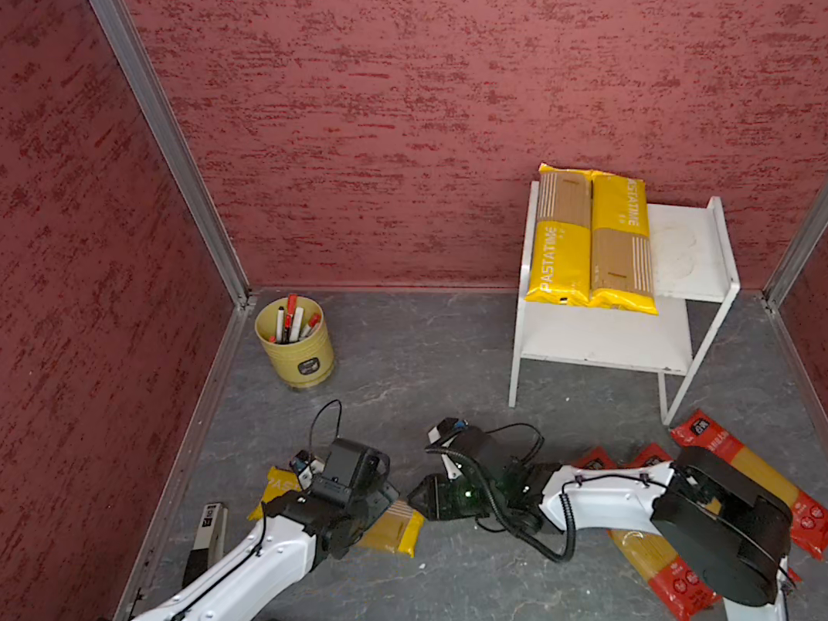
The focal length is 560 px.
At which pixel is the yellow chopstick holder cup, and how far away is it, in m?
(293, 332), 1.021 m
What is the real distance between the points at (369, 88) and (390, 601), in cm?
80.2
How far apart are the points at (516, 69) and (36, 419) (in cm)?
82.6
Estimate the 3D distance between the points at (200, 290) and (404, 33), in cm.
63.3
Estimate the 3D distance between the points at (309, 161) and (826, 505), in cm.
107.5
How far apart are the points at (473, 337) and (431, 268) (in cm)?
19.2
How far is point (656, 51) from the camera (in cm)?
86.3
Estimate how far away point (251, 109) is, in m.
0.943
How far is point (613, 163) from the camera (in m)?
1.012
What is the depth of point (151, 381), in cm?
94.7
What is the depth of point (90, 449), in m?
0.796
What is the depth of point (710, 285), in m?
0.786
